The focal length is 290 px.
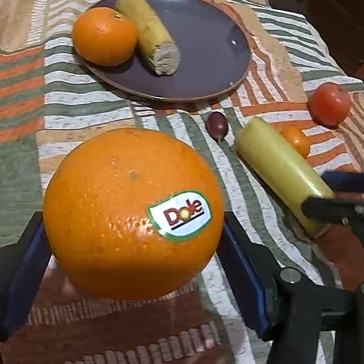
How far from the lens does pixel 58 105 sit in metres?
0.227

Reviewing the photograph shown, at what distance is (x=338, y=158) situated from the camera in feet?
0.916

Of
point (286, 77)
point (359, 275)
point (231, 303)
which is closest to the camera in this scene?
point (231, 303)

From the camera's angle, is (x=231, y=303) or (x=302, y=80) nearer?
(x=231, y=303)

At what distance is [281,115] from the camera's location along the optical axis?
0.292 metres

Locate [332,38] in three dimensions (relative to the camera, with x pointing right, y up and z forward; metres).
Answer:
(1.153, 0.983, 1.765)

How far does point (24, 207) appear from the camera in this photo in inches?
7.31

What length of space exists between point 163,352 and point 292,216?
14.4 cm

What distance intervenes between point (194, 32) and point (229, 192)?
202mm

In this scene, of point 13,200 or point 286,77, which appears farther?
point 286,77

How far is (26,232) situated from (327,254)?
0.700ft

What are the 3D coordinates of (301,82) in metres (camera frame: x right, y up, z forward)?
(0.153, 0.118, 0.330)

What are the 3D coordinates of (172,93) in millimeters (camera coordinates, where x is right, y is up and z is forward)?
(-7, 79, 256)

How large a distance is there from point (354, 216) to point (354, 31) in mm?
2065

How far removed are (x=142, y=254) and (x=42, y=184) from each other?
0.477ft

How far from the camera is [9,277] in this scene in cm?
7.1

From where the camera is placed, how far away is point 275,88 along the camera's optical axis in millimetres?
310

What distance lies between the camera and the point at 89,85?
24.6cm

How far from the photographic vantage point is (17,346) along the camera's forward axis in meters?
0.131

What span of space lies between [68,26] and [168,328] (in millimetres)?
295

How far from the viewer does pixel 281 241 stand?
21.9cm

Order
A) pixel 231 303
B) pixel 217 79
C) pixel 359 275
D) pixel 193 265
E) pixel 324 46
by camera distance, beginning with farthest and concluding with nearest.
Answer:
pixel 324 46 → pixel 217 79 → pixel 359 275 → pixel 231 303 → pixel 193 265

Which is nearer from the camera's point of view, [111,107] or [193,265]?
[193,265]
